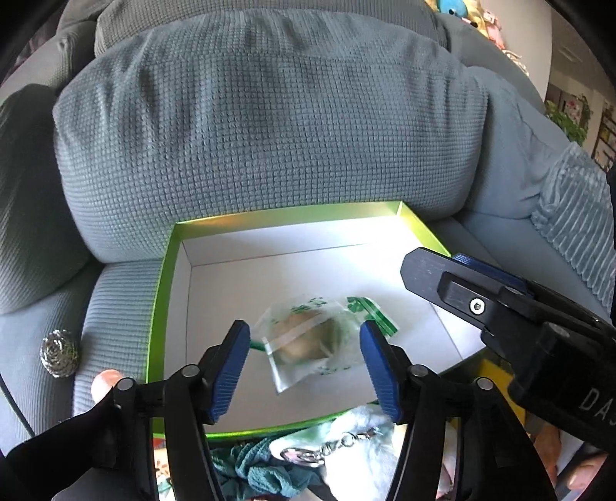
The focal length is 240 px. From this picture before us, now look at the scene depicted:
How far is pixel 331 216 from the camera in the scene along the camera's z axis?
26.8cm

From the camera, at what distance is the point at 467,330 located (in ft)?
0.612

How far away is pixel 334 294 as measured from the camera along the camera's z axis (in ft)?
0.834

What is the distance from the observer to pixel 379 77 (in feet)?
0.672

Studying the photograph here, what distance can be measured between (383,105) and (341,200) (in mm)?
125

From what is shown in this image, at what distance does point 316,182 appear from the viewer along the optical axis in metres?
0.236

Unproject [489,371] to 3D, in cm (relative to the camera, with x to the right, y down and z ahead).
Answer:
(17.0, 10.0, 15.3)

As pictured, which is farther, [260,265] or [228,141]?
[260,265]

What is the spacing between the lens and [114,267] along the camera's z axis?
0.265 m

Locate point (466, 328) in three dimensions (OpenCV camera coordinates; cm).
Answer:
(15.9, 6.5, 18.9)

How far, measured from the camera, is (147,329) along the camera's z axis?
204 mm

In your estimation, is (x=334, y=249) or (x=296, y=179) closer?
(x=296, y=179)

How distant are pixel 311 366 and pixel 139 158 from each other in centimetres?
23.3

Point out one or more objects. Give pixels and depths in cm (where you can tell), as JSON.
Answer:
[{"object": "metal clasp", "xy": [327, 451], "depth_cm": 8.8}, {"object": "steel scourer", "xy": [59, 353]}, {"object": "teal cloth", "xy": [266, 470]}, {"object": "large grey-blue cushion", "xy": [269, 135], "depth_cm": 20.2}]

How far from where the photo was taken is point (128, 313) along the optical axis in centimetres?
21.5

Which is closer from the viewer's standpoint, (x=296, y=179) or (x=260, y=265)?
(x=296, y=179)

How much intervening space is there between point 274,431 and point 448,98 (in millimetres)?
408

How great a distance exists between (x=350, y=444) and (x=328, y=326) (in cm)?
9.5
